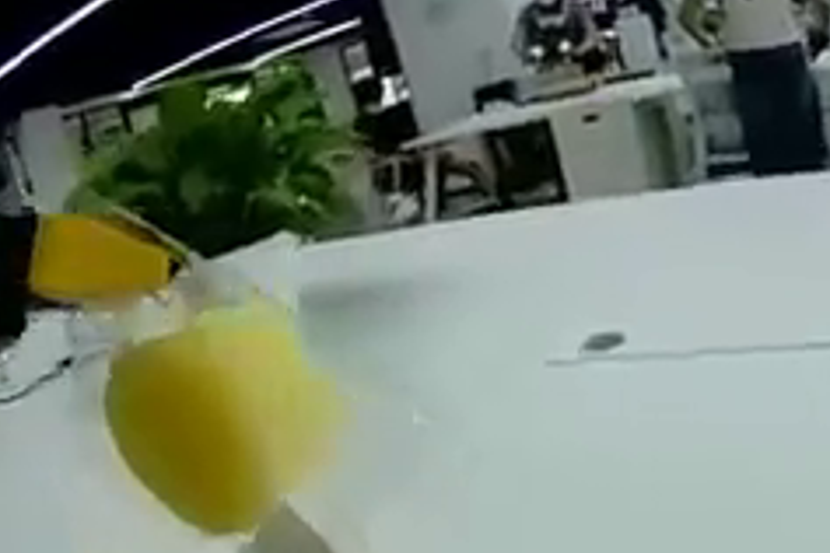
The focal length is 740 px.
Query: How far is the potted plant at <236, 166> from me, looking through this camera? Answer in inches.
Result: approx. 31.6 in
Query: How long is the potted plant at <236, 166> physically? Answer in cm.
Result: approx. 31.5 cm
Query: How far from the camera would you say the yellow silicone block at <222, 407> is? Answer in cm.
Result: approx. 23.4 cm
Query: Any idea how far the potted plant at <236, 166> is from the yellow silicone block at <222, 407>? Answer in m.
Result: approx. 0.622 m
